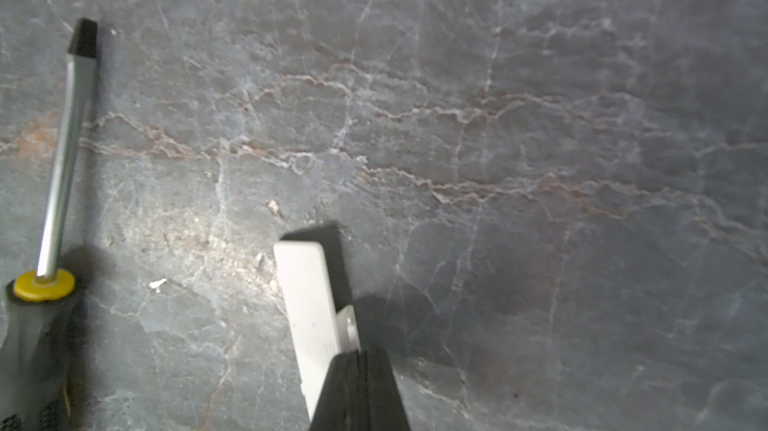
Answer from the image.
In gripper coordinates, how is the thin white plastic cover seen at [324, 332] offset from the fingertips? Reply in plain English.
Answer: The move that takes the tool tip to the thin white plastic cover seen at [324, 332], in its own frame, is 10 millimeters left, 7 millimeters up and 9 millimeters forward.
